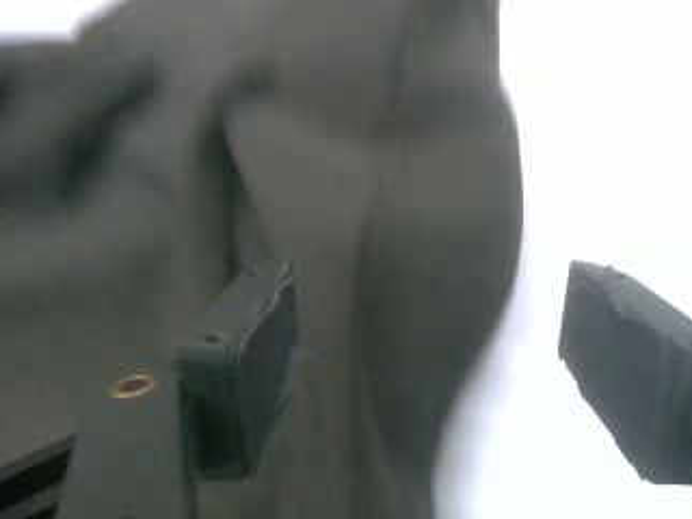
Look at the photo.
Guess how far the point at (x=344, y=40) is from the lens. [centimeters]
23.0 cm.
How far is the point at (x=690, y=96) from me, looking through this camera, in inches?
9.0 in.
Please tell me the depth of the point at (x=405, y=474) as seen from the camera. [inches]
7.1 in.
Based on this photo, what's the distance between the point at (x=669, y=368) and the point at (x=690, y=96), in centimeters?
23.5 cm.
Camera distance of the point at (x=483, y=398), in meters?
0.196 m.
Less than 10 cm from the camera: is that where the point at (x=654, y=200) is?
No.
